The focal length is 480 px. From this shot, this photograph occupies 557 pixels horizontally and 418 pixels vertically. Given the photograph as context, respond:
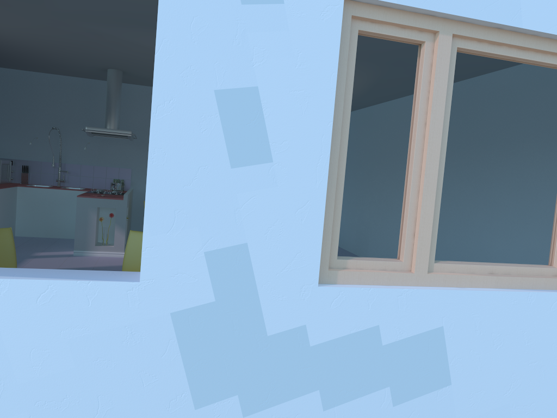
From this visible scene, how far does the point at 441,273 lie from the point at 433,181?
0.46 meters

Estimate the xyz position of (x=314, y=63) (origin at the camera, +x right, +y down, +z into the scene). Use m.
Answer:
(0.15, -0.62, 2.04)

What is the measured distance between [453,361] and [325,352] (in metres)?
0.67

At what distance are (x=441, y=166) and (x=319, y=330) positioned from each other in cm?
98

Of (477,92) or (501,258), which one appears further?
(477,92)

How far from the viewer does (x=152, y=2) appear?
391cm

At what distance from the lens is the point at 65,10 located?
4301 millimetres

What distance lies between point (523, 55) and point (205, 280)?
189 centimetres

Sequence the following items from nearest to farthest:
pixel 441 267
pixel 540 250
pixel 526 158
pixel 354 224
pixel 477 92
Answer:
pixel 441 267 → pixel 540 250 → pixel 526 158 → pixel 477 92 → pixel 354 224

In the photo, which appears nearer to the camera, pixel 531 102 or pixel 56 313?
pixel 56 313

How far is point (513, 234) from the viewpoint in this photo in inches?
174

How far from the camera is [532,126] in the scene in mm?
4469

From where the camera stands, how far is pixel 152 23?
176 inches

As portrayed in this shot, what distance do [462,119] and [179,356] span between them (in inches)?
183

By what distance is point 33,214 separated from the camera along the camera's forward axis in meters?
7.12

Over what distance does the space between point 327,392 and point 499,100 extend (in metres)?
3.99

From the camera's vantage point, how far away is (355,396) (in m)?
2.22

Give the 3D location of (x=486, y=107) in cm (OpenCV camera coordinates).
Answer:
(223, -109, 516)

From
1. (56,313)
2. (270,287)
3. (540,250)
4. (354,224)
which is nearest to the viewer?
(56,313)

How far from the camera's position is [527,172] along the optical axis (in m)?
4.42

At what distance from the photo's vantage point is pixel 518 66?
481 cm

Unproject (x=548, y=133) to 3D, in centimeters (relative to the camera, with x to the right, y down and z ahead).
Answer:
(239, -67, 427)

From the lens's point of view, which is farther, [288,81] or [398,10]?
[398,10]
